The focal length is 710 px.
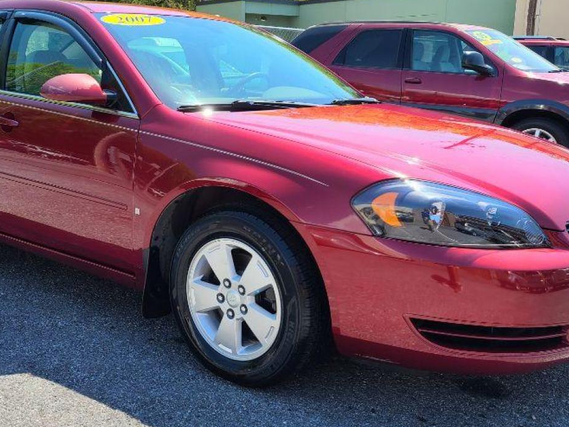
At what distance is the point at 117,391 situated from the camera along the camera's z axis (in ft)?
9.37

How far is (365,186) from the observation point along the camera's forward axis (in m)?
2.57

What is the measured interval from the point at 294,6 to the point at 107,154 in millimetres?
36432

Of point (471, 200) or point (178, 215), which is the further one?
point (178, 215)

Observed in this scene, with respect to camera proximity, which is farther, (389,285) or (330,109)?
(330,109)

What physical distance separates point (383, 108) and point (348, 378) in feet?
4.86

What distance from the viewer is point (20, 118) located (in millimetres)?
3561

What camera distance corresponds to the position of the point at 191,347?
3.06m

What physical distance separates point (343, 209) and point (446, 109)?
595 cm

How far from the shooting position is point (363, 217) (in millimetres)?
2547

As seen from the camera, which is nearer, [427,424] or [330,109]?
[427,424]

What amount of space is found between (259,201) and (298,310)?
0.46 meters

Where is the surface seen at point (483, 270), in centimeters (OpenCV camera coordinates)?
(67, 19, 244)

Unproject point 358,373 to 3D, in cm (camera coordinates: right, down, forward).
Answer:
(32, 69, 312)

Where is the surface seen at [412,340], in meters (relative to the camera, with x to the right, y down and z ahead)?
(0.45, 0.45, 2.56)

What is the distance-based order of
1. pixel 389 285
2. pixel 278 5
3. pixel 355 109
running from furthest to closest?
pixel 278 5
pixel 355 109
pixel 389 285

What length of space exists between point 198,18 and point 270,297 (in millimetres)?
1947

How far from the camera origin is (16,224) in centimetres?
369

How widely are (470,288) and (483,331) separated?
18cm

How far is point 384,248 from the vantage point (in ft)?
8.24

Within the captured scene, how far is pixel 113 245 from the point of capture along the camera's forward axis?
3.26 m

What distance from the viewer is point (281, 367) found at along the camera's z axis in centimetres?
278

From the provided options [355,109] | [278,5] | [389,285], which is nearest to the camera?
[389,285]
